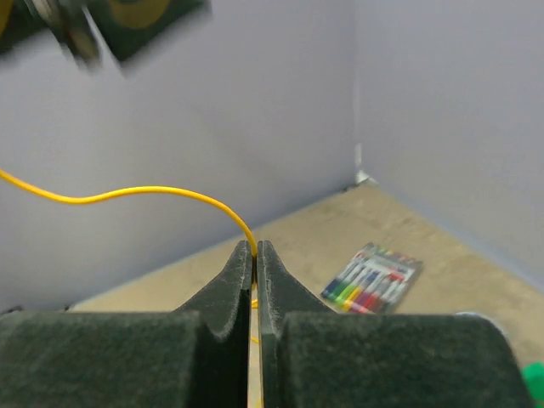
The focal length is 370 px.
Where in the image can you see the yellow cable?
[104, 197]

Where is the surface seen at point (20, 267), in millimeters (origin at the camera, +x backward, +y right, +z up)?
(-606, -428, -108)

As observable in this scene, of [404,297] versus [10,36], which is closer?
[10,36]

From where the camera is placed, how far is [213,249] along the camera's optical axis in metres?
0.704

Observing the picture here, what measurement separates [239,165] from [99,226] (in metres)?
0.276

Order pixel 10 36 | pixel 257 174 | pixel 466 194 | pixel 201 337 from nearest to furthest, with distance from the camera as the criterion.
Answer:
1. pixel 201 337
2. pixel 10 36
3. pixel 466 194
4. pixel 257 174

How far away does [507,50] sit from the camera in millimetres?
447

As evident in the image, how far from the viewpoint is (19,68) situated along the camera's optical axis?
1.580ft

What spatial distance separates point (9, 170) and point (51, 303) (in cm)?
27.0

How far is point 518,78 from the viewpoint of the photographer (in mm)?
448

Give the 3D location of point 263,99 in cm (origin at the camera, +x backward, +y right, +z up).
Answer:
(-66.8, -1.7, 18.9)

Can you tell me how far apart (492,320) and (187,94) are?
55.3 centimetres

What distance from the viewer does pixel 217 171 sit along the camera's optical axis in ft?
2.268

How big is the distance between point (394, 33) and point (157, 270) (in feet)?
1.974

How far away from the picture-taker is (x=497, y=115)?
0.490 metres

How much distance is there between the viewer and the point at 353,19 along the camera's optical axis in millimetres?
673

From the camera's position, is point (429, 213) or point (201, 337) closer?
point (201, 337)

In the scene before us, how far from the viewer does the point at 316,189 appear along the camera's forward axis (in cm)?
82.6
